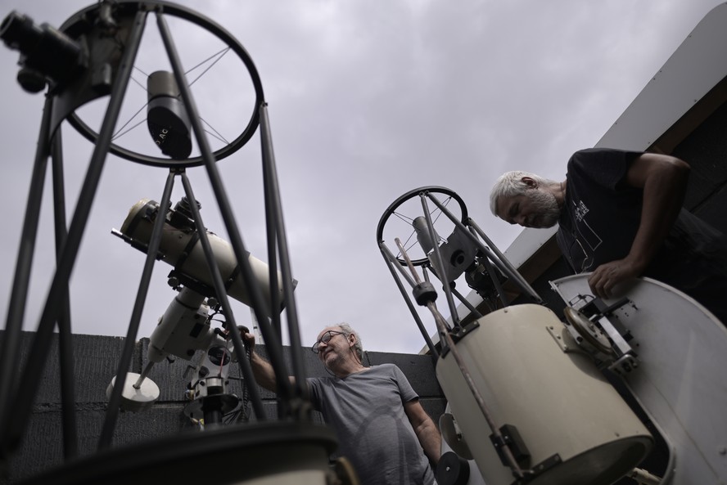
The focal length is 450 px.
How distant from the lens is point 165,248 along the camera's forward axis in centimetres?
159

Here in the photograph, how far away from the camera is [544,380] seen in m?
1.08

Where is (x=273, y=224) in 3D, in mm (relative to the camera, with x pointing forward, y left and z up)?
(841, 168, 33)

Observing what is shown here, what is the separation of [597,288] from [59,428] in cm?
220

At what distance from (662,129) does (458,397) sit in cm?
196

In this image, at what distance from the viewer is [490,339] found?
1206mm

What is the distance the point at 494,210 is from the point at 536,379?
1.04 metres

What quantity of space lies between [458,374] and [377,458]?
78cm

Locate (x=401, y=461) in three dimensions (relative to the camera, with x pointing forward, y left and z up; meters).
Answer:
(1.79, -0.15, -0.87)

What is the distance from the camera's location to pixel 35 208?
0.73 metres

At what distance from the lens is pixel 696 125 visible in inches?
89.5

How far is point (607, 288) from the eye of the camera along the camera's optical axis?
1352mm

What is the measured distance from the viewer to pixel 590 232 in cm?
155

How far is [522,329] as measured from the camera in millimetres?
1210

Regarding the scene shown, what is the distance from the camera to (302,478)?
0.54 meters

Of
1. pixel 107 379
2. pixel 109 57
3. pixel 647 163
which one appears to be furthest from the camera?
pixel 107 379

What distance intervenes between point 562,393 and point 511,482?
23 cm

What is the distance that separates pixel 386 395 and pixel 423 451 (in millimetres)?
329

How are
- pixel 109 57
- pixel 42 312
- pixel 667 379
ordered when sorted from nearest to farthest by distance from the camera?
pixel 42 312, pixel 109 57, pixel 667 379

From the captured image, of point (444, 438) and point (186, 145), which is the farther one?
point (444, 438)

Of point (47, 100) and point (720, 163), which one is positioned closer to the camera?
point (47, 100)

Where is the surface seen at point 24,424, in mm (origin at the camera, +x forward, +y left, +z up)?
(534, 400, -216)

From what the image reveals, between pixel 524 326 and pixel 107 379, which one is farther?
pixel 107 379
